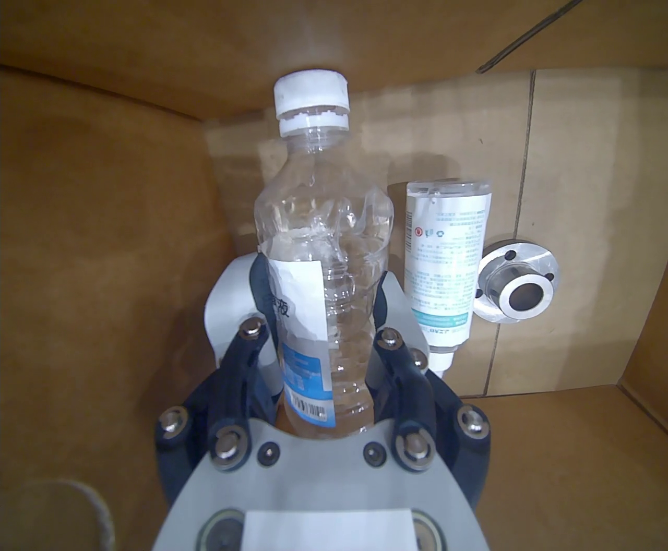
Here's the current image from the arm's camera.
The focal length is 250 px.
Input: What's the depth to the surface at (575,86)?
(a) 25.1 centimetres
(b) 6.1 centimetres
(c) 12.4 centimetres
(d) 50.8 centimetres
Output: (c) 12.4 centimetres
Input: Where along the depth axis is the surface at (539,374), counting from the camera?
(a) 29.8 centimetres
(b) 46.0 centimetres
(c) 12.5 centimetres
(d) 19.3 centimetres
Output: (d) 19.3 centimetres
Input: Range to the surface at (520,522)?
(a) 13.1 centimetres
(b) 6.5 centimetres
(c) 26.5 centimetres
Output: (a) 13.1 centimetres
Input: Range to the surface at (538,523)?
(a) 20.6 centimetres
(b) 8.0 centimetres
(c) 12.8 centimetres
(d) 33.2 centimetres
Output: (c) 12.8 centimetres
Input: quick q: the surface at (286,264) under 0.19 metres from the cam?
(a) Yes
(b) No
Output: (a) Yes
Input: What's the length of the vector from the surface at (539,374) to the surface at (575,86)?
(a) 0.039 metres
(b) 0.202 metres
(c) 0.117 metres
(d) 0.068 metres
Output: (b) 0.202 metres
